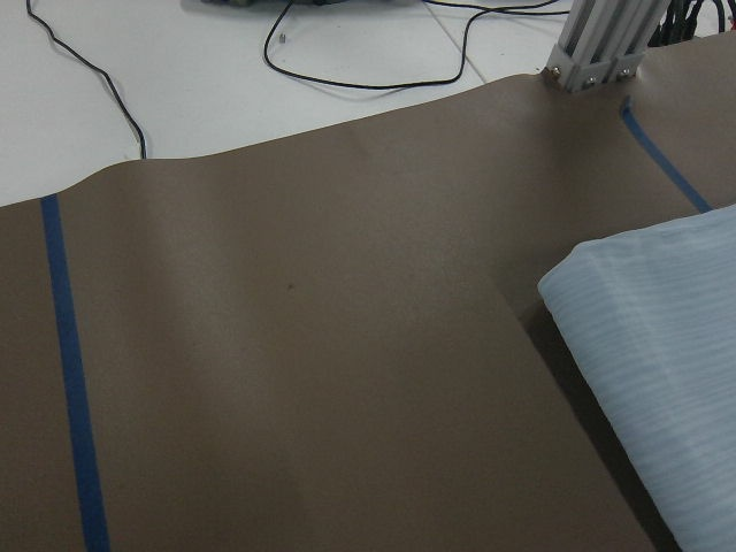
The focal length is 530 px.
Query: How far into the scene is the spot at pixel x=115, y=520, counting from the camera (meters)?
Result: 0.241 meters
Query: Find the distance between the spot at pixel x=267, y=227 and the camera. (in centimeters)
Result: 33.1 centimeters
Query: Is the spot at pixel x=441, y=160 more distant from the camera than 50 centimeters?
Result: no
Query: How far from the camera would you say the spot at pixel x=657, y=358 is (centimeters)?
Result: 27.7 centimeters
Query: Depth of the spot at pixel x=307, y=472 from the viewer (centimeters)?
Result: 25.7 centimeters
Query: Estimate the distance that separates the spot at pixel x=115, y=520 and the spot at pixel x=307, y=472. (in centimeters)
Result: 8.8 centimeters
